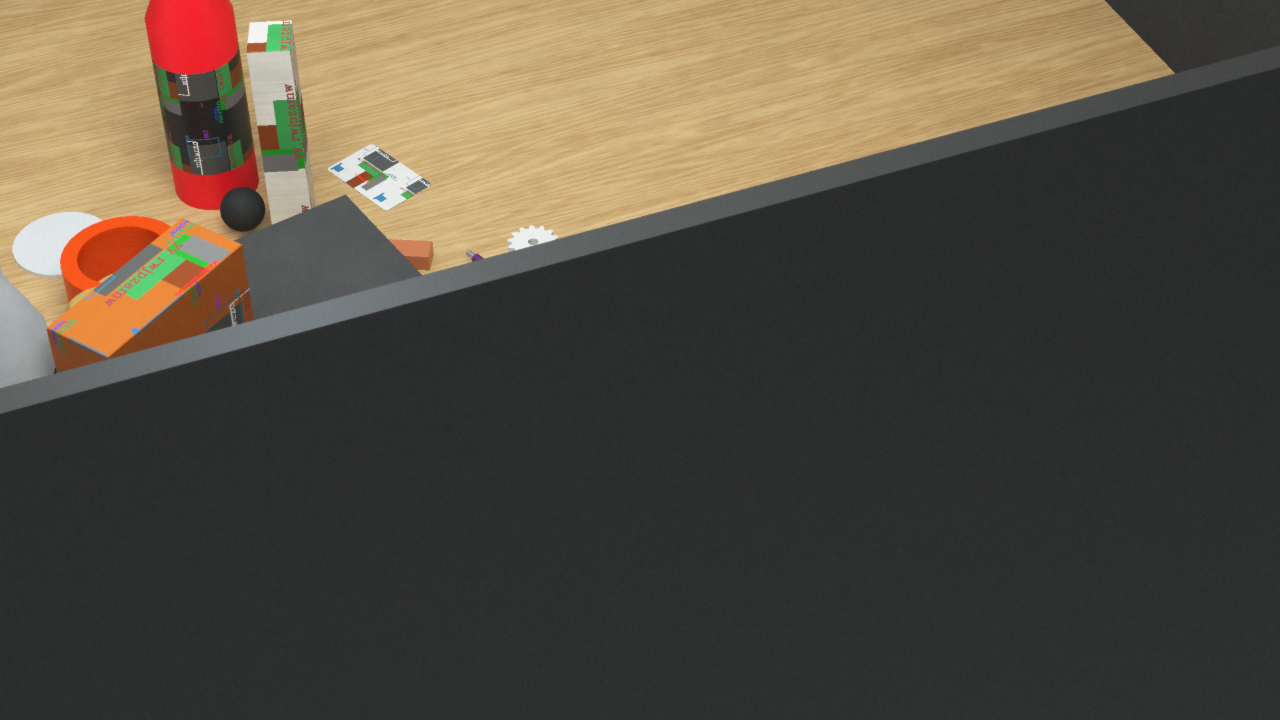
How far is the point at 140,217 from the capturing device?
214.1 cm

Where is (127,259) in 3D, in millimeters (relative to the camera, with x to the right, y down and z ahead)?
(-447, -88, 2157)

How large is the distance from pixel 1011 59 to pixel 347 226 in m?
0.701

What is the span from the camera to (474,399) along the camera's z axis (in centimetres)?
145.9

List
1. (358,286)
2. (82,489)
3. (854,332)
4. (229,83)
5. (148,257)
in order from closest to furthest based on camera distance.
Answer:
(82,489) → (854,332) → (148,257) → (358,286) → (229,83)

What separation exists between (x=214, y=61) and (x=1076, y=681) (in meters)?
0.891

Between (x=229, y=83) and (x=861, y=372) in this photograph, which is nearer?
(x=861, y=372)

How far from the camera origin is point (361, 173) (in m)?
2.258

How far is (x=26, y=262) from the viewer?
7.109 ft

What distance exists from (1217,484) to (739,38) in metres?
0.795

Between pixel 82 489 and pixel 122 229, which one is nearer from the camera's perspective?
pixel 82 489

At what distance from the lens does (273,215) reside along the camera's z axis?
7.152ft

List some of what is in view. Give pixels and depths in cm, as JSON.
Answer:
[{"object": "card", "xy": [379, 177], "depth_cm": 225.4}]

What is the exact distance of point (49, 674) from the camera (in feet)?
4.817

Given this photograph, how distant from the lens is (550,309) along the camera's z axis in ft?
4.711

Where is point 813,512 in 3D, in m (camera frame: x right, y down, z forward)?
(0.116, 0.102, 1.647)

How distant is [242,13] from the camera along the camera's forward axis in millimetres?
2451

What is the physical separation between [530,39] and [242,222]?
1.275ft
